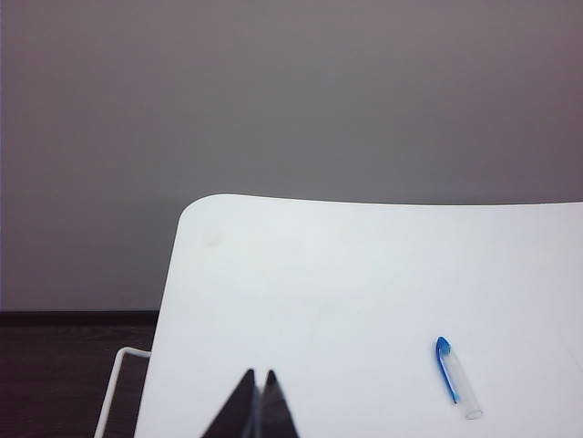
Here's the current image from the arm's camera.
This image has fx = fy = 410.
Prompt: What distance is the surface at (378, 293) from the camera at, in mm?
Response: I'd say 388 mm.

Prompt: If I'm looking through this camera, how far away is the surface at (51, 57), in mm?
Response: Depth: 721 mm.

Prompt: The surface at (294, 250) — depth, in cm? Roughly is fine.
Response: Around 43 cm.

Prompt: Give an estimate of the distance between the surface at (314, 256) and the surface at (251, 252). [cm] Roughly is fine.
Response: Looks like 6 cm.

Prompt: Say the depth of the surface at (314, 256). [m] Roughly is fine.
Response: Maybe 0.42 m.

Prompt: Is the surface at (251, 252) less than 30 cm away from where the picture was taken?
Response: No

